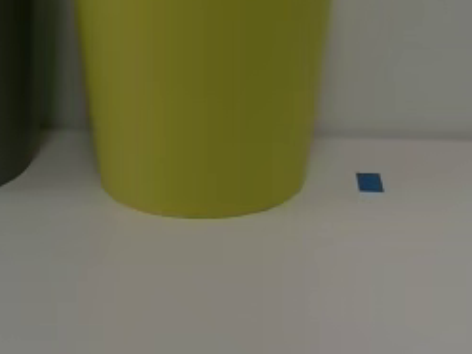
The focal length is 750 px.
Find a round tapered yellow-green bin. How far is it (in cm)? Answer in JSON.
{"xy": [200, 31], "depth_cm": 45.6}
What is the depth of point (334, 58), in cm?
66.2
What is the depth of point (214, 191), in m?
0.51
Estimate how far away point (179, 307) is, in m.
0.41
